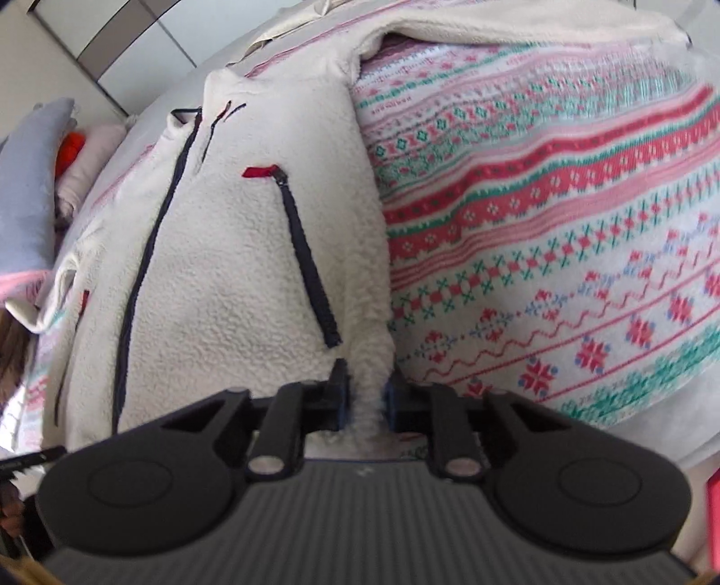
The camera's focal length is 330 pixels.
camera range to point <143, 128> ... 95.5 centimetres
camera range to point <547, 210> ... 15.8 centimetres
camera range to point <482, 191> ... 18.0 centimetres
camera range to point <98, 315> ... 32.5 centimetres
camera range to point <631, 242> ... 13.1 centimetres
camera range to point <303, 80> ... 35.1 centimetres
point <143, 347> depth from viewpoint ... 23.2 centimetres
